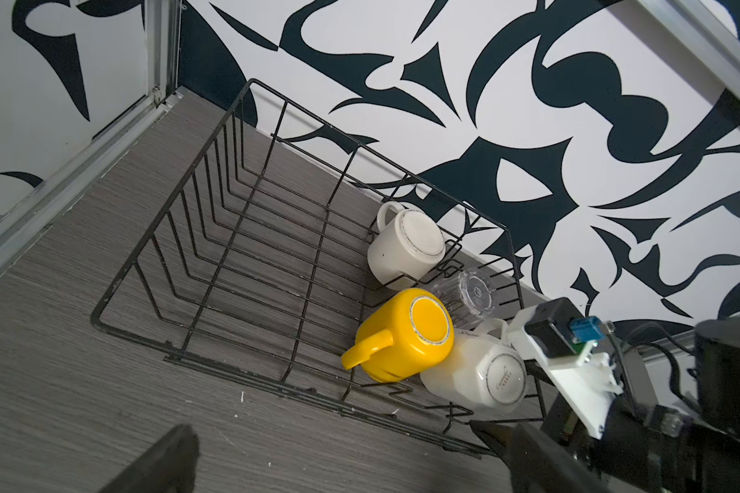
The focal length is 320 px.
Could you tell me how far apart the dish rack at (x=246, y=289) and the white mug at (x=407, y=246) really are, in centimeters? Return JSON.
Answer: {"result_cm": 20.6}
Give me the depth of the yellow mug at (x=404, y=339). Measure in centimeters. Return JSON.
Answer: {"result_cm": 31.8}
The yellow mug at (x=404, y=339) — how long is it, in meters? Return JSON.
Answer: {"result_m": 0.112}
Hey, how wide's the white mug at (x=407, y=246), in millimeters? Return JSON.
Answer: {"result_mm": 93}
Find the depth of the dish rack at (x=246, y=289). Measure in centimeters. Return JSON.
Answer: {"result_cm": 39.1}
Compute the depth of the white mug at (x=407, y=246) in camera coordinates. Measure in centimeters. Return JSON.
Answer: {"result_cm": 41.4}
